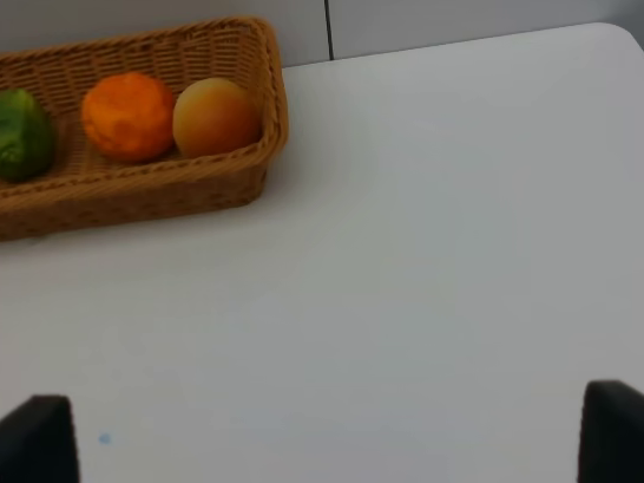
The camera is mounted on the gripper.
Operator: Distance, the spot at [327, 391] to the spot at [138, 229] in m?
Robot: 0.212 m.
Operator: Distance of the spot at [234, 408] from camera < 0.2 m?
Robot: Nope.
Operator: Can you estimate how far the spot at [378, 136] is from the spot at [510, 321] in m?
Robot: 0.212 m.
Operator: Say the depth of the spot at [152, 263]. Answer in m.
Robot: 0.524 m.
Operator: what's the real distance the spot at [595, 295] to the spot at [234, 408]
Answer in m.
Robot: 0.241 m.
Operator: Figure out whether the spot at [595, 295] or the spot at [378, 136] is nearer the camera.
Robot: The spot at [595, 295].
